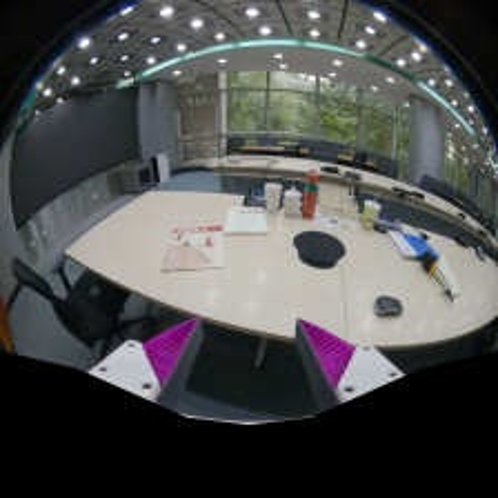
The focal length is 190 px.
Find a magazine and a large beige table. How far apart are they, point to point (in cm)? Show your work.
Magazine: pixel (192, 247), depth ≈ 70.3 cm
Large beige table: pixel (245, 279), depth ≈ 57.5 cm
Gap in the image plane ≈ 22.1 cm
Depth gap = 70.3 − 57.5 = 12.8 cm
Total distance = √(gap in the image plane² + depth gap²) = √(22.1² + 12.8²) = 25.5 cm
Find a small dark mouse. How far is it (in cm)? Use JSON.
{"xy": [390, 307], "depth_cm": 42.4}
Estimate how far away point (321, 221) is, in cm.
89.5
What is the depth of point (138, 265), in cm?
62.0
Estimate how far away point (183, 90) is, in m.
3.962
